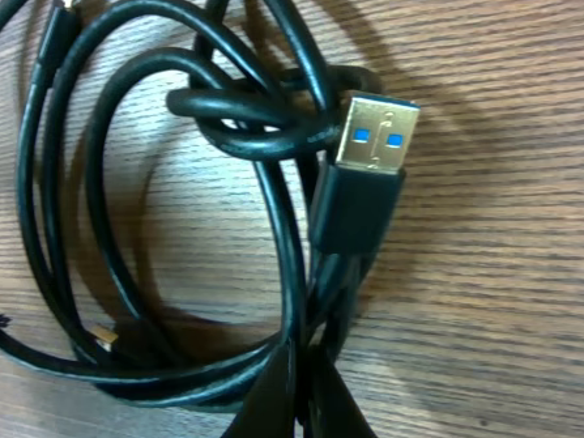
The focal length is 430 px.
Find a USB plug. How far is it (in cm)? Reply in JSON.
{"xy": [362, 179], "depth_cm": 7.7}
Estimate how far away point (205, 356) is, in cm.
14.2
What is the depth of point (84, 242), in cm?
15.9
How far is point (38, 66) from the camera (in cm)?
14.5
